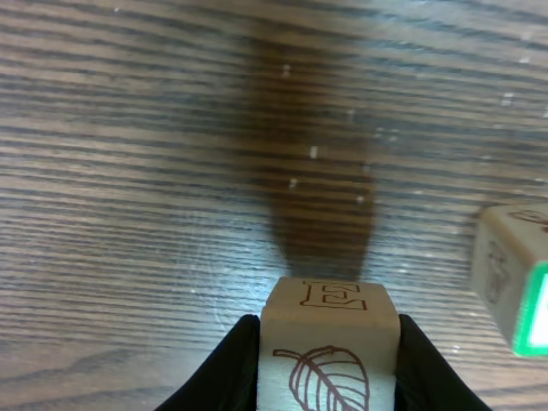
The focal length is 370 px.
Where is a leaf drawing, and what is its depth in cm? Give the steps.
Location: (329, 378)
Opposite edges: (290, 378), (367, 378)
Size in the image = 367 - 290 = 77 px
Actual size ~ 1.7 cm
Depth = focal length * actual size / size in the image = 370 * 1.7 / 77 = 8.2 cm
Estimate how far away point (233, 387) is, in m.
0.068
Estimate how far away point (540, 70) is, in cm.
9.5
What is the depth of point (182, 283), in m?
0.122
